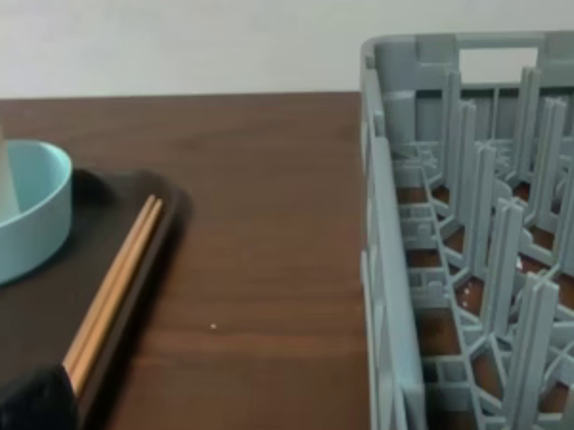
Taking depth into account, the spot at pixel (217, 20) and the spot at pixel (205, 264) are 28.5 cm apart.
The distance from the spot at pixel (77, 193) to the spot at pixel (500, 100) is 32.0 cm.
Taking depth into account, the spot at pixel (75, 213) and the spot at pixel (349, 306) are 21.3 cm apart.
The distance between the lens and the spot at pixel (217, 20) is 58.8 cm.
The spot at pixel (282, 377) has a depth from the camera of 31.7 cm.
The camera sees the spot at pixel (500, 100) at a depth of 44.9 cm.
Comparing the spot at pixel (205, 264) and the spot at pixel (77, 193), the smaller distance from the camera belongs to the spot at pixel (205, 264).
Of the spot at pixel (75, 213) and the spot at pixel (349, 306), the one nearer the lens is the spot at pixel (349, 306).
